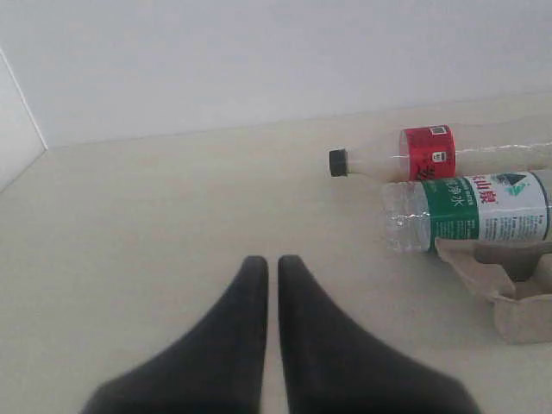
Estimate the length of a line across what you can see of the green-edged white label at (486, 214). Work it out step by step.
Real size ≈ 5.4 cm
Opposite edges: (483, 175), (488, 240)
Apparent size = √((488 - 483)² + (240 - 175)²) = 65 px
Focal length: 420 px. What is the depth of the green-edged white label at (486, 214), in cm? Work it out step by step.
Distance = focal length × real size / apparent size = 420 × 5.4 / 65 = 34.9 cm
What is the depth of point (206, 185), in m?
0.549
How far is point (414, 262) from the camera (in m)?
0.379
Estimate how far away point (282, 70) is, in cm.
64.3
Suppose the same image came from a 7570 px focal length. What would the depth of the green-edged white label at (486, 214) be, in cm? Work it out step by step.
Distance = focal length × real size / apparent size = 7570 × 5.4 / 65 = 628.9 cm
